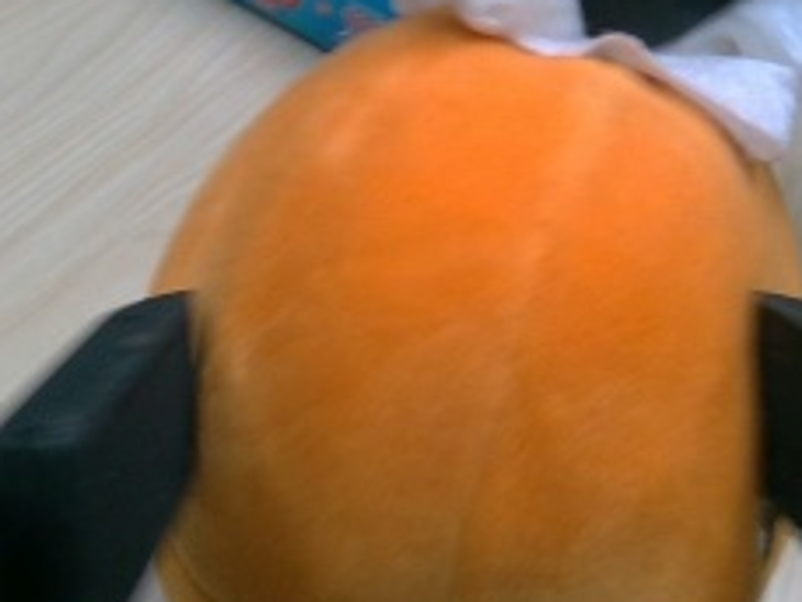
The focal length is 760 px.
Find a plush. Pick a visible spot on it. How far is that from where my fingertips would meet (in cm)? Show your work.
Where the fingertips would meet: pixel (471, 331), depth ≈ 11.2 cm
Plush: pixel (481, 243), depth ≈ 7.9 cm
Ahead = object depth - fingertip depth = 7.9 - 11.2 = -3.3 cm
Right of the fingertips ≈ -0.2 cm
Down from the fingertips ≈ -1.1 cm
Distance = √(ahead² + right² + down²) = √((-3.3)² + (-0.2)² + (-1.1)²) = 3.5 cm
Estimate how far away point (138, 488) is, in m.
0.071
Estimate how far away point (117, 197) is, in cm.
25.8
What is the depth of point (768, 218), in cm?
9.7
